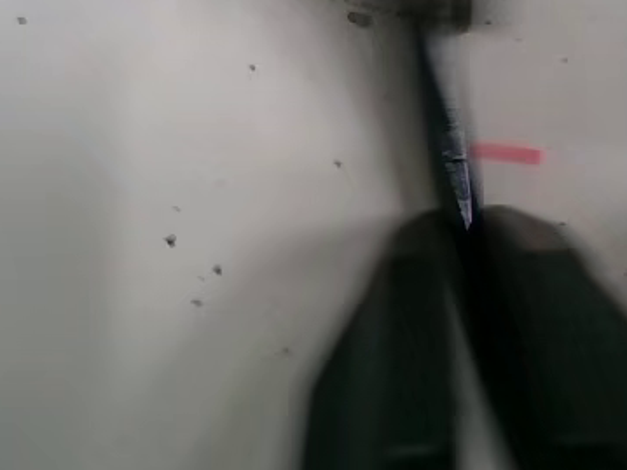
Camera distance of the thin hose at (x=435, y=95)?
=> 4 in.
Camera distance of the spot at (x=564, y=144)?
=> 4 in.
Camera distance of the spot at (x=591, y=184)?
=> 4 in.
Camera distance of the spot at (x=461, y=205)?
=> 4 in.
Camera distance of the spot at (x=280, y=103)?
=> 4 in.
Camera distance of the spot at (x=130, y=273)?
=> 4 in.
